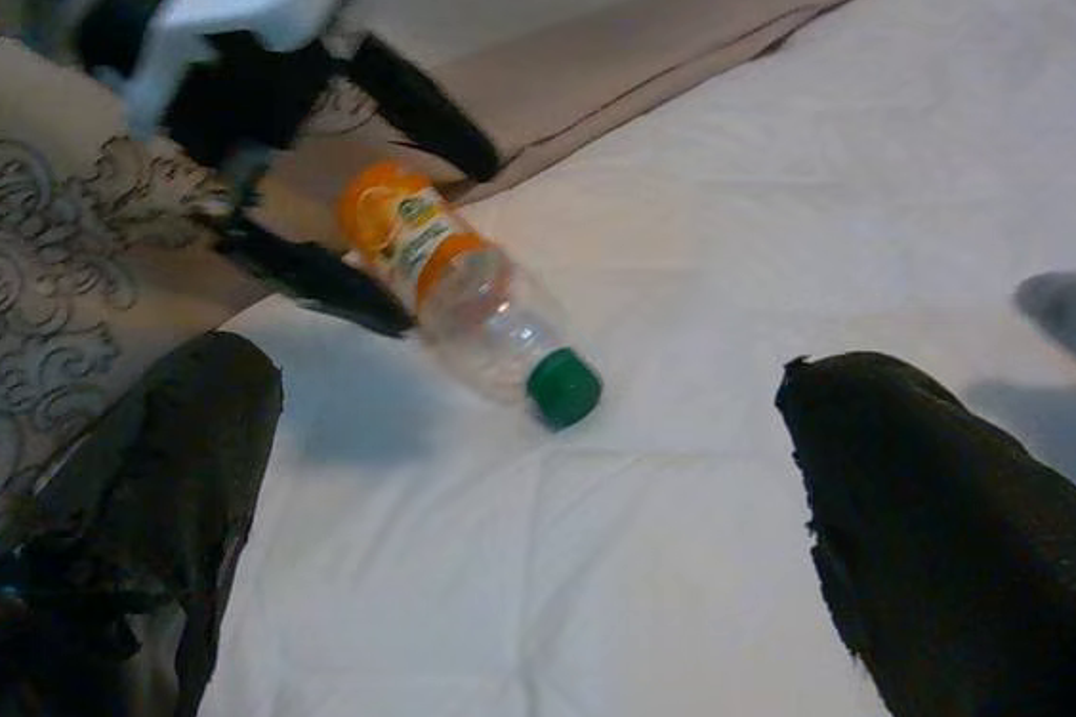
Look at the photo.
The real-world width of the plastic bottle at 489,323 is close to 5.8 centimetres.
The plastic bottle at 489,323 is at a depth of 35.9 centimetres.
